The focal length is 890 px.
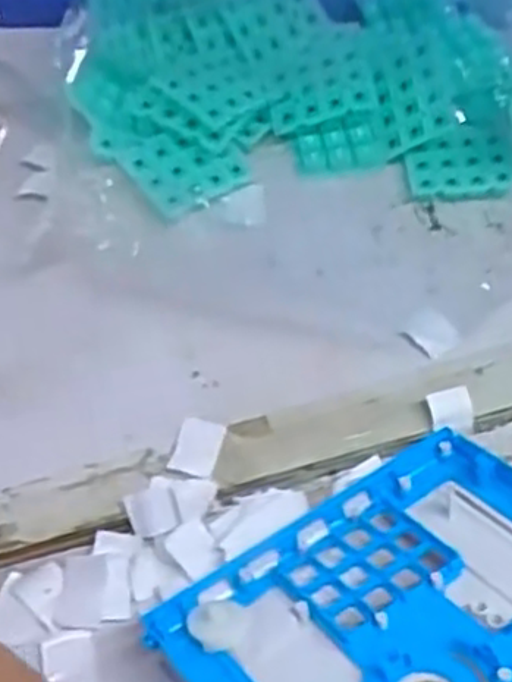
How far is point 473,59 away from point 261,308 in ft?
0.61

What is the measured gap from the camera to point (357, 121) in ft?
1.65

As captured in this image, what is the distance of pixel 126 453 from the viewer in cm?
40.1

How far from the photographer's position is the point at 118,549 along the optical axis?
38.2cm

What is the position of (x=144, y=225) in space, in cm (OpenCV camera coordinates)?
(-5.7, -5.9, 47.1)

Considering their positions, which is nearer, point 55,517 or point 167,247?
point 55,517

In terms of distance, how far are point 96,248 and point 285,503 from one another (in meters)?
0.16

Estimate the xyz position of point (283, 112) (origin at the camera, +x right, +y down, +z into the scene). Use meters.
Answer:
(0.016, -0.127, 0.509)

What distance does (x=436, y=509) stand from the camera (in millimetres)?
382

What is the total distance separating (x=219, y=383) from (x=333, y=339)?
61mm

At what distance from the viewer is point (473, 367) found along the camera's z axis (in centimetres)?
42.3

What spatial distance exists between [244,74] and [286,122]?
0.04 meters

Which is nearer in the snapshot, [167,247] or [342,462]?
[342,462]

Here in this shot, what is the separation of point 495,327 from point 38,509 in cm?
23.1

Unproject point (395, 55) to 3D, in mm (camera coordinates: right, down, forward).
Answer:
(78, -159, 506)

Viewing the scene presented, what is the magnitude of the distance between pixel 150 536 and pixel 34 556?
50 millimetres

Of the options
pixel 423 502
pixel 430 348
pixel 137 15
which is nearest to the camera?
pixel 423 502

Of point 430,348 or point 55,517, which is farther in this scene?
point 430,348

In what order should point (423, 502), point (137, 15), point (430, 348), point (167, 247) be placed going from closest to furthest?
1. point (423, 502)
2. point (430, 348)
3. point (167, 247)
4. point (137, 15)

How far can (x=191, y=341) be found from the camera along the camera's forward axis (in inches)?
17.52

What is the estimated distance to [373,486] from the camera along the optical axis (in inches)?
15.22

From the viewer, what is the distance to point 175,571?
379 mm

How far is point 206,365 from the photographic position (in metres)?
0.43
